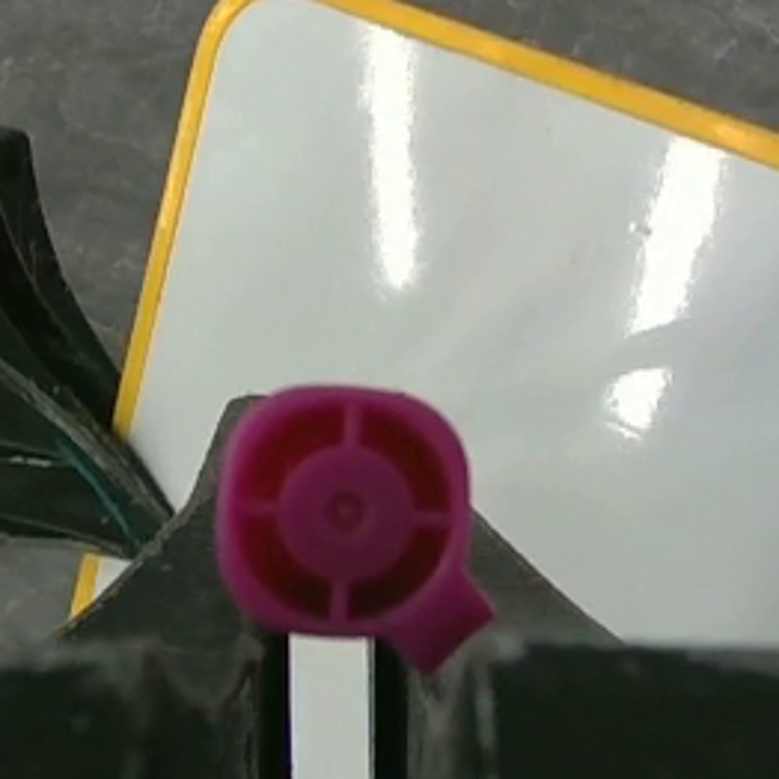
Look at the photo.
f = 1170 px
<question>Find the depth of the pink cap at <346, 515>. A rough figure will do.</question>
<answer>0.07 metres, roughly.</answer>
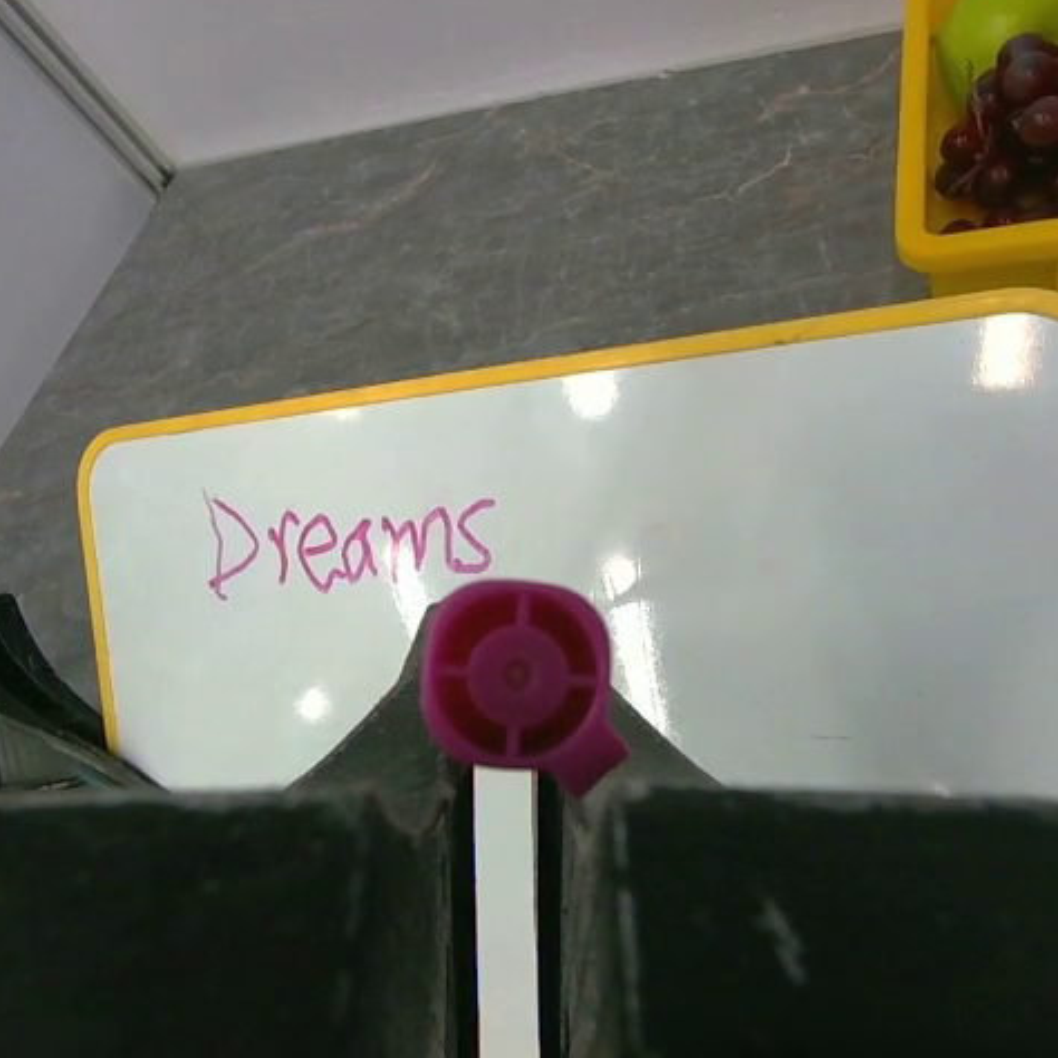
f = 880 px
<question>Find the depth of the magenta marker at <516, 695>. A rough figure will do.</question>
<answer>0.07 metres, roughly.</answer>
